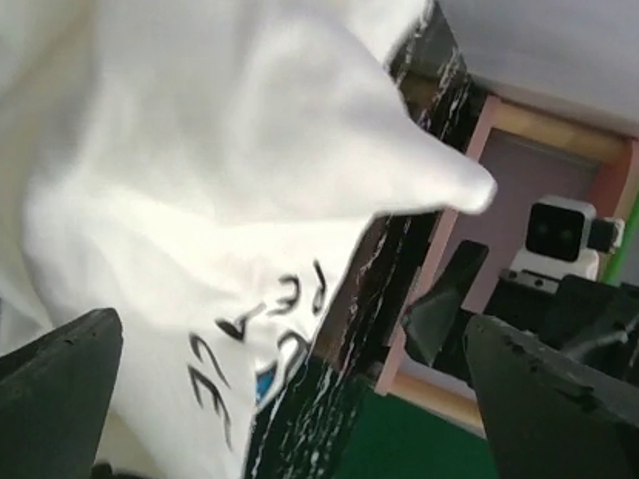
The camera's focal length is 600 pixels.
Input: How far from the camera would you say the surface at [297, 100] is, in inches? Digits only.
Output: 6.9
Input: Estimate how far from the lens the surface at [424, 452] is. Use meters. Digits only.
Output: 0.847
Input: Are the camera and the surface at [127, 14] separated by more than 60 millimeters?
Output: Yes
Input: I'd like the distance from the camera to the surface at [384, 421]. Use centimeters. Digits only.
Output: 86.4
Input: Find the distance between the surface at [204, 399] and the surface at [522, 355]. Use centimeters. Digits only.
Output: 12.3
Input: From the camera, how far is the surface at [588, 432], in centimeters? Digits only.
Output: 8.5
